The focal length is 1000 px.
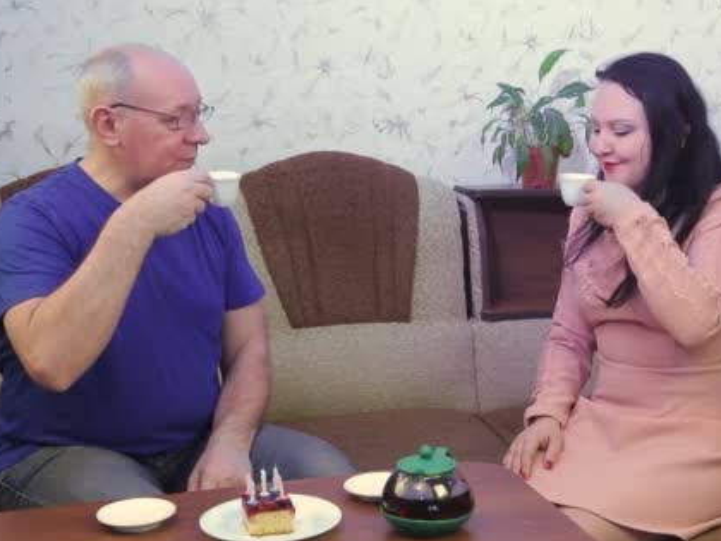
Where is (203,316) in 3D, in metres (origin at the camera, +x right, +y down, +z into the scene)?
(-0.29, 0.09, 1.87)

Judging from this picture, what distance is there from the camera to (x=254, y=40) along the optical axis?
2.77m

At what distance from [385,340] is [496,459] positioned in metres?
0.54

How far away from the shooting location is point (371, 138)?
2896 millimetres

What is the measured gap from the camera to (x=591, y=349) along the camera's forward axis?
2.05 meters

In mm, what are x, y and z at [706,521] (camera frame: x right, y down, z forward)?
(603, 437, 1718)

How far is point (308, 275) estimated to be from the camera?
257 cm

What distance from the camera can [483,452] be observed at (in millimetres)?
2212

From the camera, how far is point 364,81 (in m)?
2.86

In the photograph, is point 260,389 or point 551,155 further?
point 551,155

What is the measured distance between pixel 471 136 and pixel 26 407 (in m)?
1.64

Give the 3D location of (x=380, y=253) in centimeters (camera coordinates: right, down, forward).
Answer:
(5, -5, 263)

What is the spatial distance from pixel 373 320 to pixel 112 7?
42.1 inches

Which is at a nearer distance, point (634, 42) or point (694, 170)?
point (694, 170)

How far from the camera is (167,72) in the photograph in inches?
71.1

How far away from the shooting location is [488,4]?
293cm

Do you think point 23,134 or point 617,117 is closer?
point 617,117

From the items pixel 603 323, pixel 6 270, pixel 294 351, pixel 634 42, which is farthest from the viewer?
pixel 634 42

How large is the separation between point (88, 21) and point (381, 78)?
31.9 inches

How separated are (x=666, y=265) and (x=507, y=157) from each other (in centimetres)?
136

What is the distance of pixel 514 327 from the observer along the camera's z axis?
104 inches

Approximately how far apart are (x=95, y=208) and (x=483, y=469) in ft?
2.67

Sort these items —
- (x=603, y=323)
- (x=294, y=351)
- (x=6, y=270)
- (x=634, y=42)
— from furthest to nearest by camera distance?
(x=634, y=42) > (x=294, y=351) > (x=603, y=323) > (x=6, y=270)
